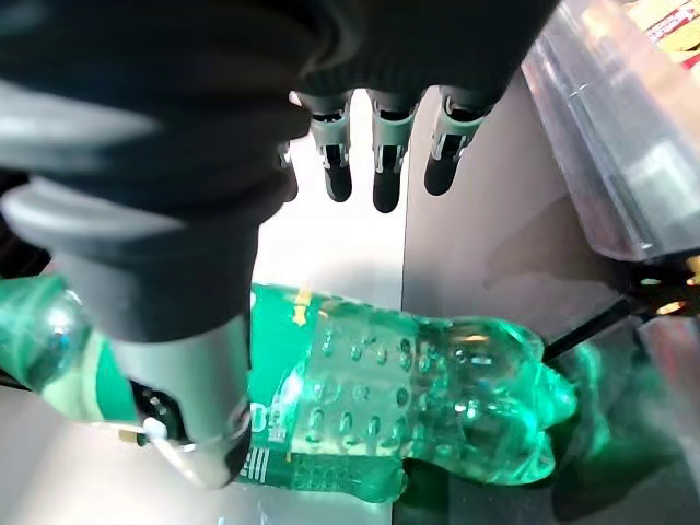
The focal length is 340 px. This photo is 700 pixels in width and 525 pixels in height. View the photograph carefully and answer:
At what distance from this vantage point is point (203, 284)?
65 mm

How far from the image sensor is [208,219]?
57mm

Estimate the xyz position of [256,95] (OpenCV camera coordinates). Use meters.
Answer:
(-0.012, -0.028, 0.052)

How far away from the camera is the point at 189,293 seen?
0.213 ft

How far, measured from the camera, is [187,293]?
65 mm

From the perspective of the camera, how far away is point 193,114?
0.046 metres

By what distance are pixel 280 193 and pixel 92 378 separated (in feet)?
0.373

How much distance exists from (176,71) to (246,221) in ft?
0.080

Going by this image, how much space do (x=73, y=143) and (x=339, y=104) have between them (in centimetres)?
11.6

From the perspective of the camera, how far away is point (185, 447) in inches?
3.50

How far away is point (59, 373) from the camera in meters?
0.129

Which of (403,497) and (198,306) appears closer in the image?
(198,306)

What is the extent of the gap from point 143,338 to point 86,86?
46mm

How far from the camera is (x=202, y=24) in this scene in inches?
1.66

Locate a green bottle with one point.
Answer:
(416,395)

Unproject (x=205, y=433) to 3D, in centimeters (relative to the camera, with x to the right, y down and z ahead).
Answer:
(-3.3, 3.9, 8.8)

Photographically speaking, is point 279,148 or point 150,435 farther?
point 150,435

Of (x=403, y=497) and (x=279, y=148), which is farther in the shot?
(x=403, y=497)
